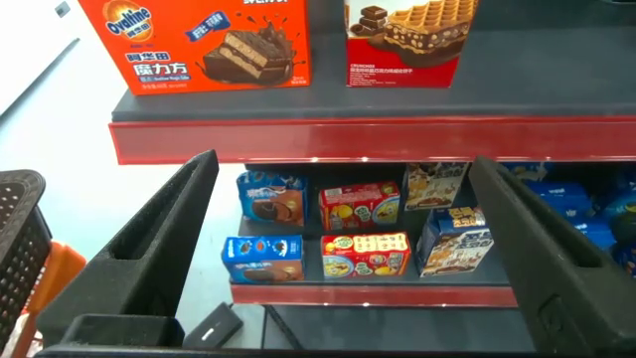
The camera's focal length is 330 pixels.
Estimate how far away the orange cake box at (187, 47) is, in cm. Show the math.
True span ≈ 17.0 cm
Edges: (106, 47), (308, 47)
Span in pixels = 308 - 106 = 202 px
Depth = focal length * true span / span in pixels = 330 * 17.0 / 202 = 27.8 cm
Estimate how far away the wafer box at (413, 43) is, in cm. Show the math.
True span ≈ 9.3 cm
Edges: (347, 43), (463, 43)
Span in pixels = 463 - 347 = 116 px
Depth = focal length * true span / span in pixels = 330 * 9.3 / 116 = 26.5 cm
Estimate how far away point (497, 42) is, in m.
0.349
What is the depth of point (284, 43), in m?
0.271
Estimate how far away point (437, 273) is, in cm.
58.4
